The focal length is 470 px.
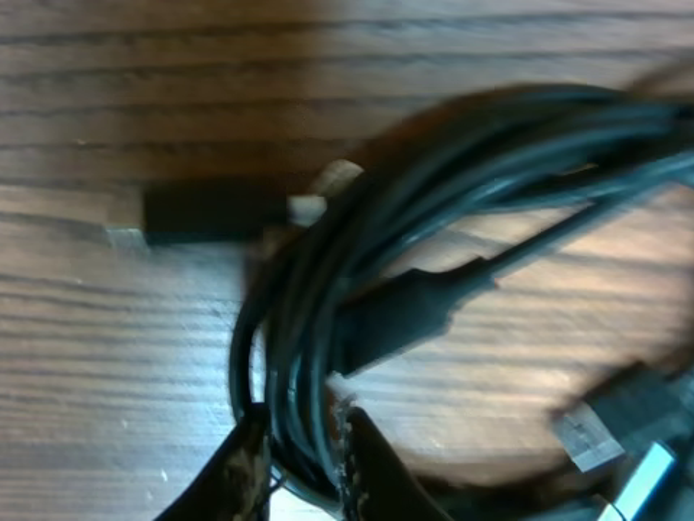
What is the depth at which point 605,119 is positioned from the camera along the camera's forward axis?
0.091 meters

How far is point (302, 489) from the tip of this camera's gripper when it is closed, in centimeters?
3.2

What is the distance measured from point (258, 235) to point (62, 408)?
0.071 m

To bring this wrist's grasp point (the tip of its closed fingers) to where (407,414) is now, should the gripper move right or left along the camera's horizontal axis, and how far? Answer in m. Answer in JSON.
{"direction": "right", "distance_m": 0.025}

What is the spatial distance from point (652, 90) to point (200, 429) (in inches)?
5.08

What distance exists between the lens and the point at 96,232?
0.306ft

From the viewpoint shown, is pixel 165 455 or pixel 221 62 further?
pixel 165 455

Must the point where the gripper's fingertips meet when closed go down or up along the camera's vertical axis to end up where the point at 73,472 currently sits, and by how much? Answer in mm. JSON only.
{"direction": "down", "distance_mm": 26}

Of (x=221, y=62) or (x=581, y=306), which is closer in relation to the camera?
(x=221, y=62)

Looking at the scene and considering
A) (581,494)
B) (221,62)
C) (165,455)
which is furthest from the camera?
(581,494)

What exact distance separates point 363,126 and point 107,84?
47 mm

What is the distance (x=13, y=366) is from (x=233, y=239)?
0.064 m

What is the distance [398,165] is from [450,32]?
25 millimetres

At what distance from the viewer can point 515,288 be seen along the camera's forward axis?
0.114m

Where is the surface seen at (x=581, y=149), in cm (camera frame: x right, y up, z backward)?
(4.4, 2.1, -9.2)

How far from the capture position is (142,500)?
13.5 cm

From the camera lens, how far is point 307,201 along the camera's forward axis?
0.315ft

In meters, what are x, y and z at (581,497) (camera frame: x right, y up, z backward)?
(0.072, -0.073, -0.150)

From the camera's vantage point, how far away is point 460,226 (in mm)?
103

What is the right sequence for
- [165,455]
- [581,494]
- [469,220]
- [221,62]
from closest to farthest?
[221,62] → [469,220] → [165,455] → [581,494]

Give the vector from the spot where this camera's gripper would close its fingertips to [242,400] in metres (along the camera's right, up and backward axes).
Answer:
(-0.017, 0.000, -0.017)

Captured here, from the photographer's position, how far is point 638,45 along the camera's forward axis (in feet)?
0.297

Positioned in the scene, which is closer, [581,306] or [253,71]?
[253,71]

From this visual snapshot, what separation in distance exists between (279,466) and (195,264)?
54 millimetres

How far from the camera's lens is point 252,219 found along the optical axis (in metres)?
0.095

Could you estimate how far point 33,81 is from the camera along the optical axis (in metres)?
0.079

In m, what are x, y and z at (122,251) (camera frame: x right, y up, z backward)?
(-0.048, 0.002, -0.096)
